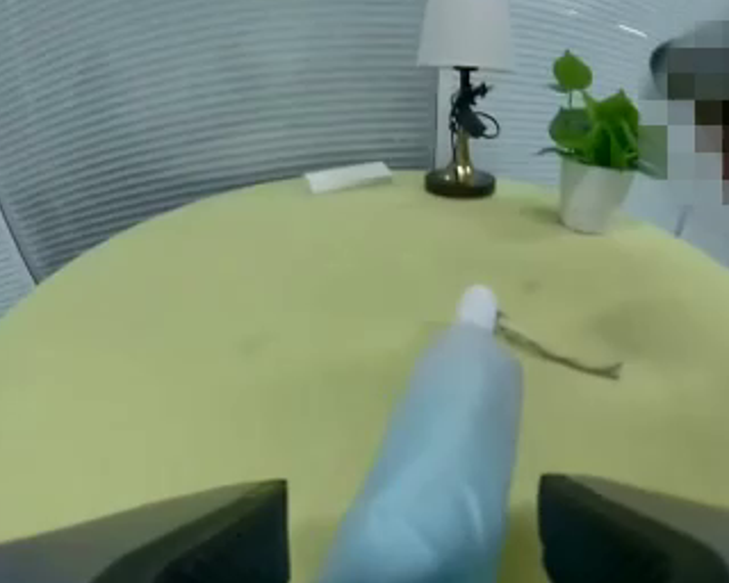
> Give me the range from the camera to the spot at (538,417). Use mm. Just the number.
195
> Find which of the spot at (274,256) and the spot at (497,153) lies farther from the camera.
spot at (497,153)
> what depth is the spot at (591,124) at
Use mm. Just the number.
364
